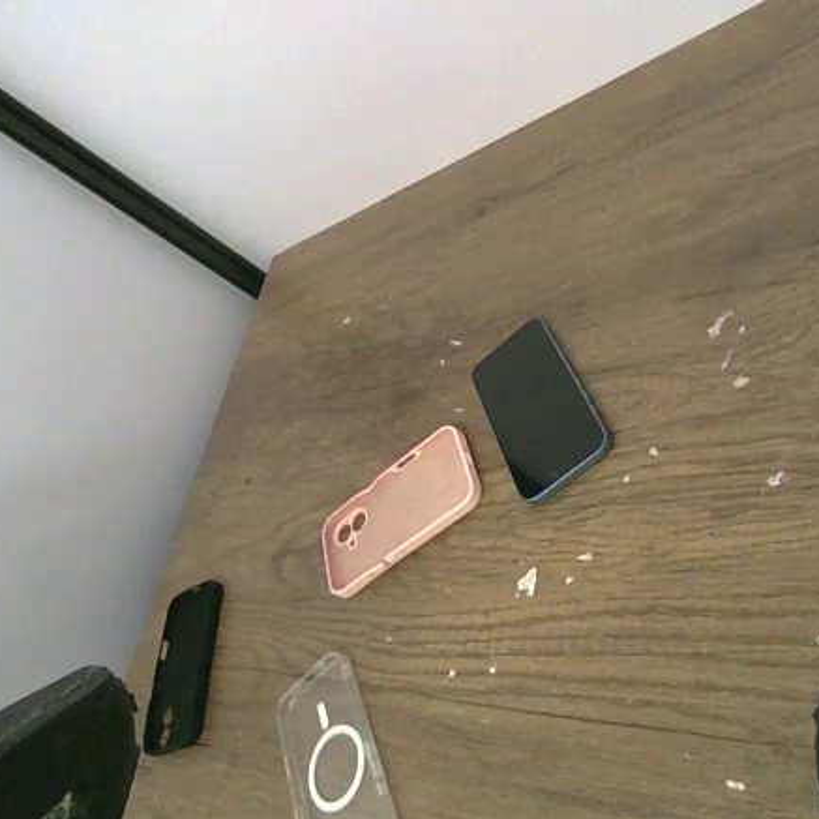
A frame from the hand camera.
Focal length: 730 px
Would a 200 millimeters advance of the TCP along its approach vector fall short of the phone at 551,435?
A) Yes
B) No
A)
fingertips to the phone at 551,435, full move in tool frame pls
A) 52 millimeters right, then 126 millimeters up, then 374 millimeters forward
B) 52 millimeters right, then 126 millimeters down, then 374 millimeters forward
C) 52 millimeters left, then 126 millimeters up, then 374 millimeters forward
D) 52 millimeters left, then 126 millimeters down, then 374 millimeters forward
B)
